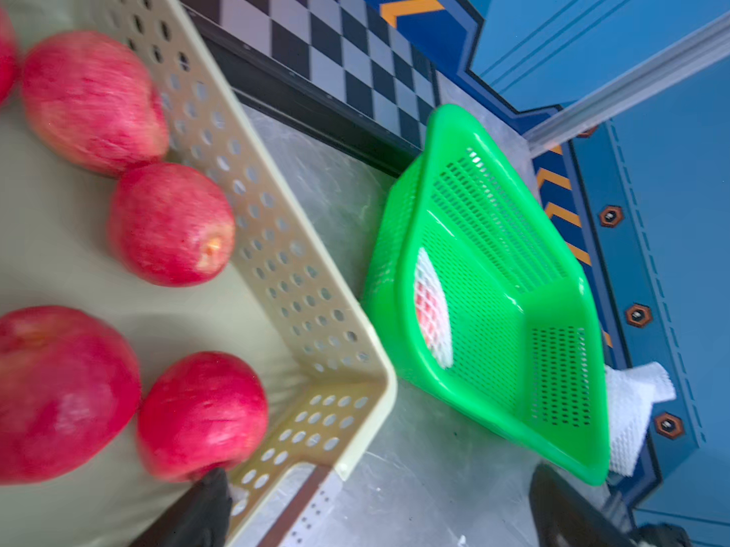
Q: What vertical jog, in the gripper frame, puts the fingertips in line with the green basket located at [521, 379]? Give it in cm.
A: Down by 23.2 centimetres
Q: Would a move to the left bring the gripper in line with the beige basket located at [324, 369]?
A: Yes
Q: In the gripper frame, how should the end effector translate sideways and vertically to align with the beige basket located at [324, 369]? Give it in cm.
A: Left by 4.1 centimetres / down by 6.3 centimetres
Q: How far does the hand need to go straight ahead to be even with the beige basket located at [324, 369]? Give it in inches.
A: 5.0 inches
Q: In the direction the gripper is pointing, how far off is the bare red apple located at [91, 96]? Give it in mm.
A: 111 millimetres
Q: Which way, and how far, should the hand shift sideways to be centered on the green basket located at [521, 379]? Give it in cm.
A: Right by 19.9 centimetres
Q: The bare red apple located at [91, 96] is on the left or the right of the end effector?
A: Left
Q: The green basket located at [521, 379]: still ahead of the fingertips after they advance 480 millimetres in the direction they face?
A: No
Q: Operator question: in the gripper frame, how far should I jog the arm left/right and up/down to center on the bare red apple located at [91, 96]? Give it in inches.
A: Left by 5.2 inches / up by 3.7 inches
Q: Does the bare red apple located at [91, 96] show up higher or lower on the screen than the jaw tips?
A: Higher
